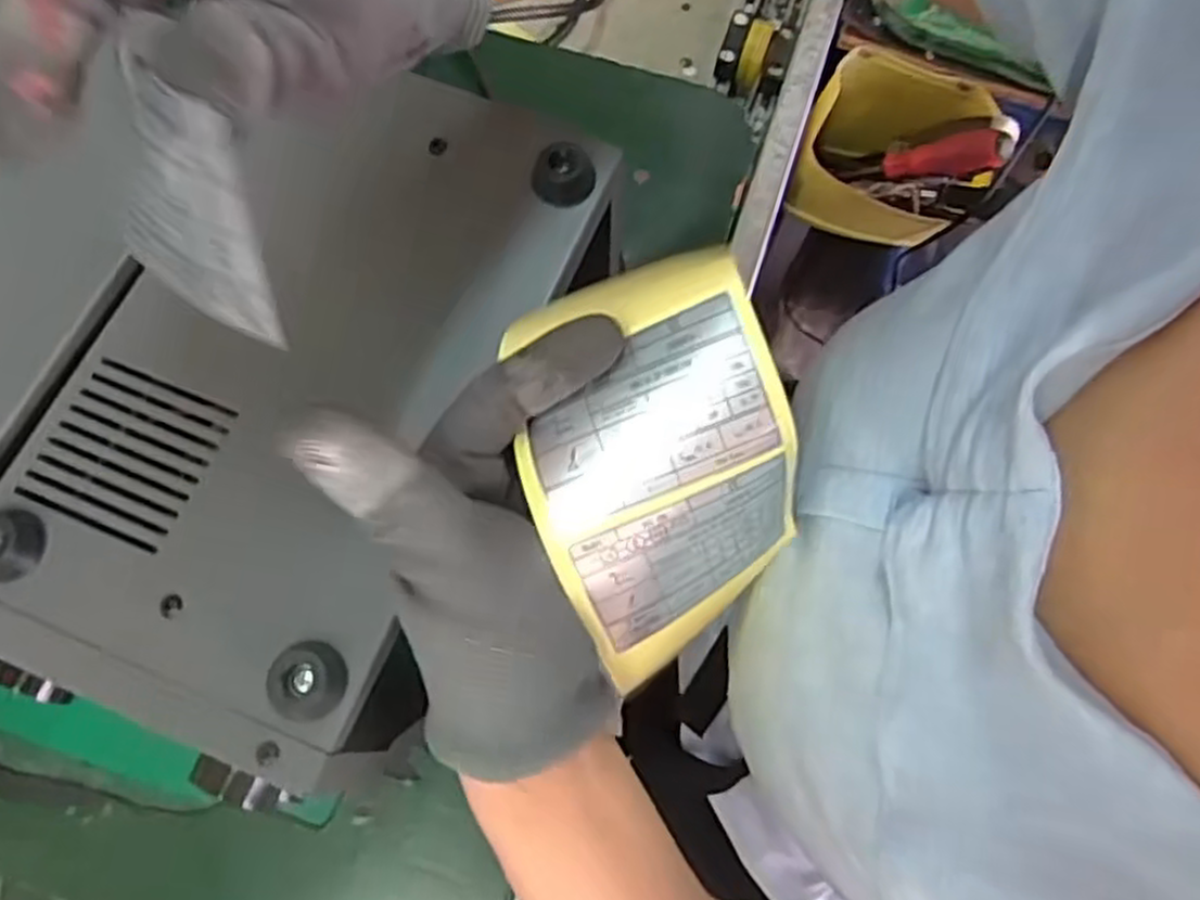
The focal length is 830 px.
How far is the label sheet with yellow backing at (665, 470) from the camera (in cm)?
26.9
